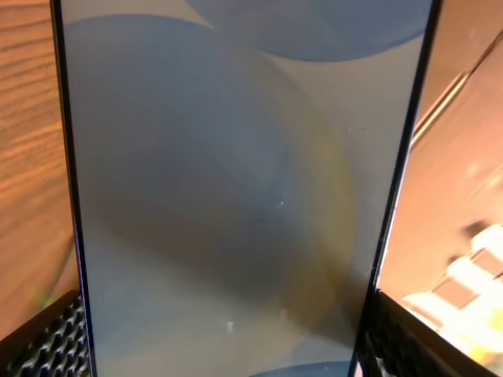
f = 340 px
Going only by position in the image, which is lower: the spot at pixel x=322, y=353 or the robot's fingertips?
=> the spot at pixel x=322, y=353
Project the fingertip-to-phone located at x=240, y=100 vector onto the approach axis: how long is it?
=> approximately 0.006 metres
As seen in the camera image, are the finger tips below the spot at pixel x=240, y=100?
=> yes
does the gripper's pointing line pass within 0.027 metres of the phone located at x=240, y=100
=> no
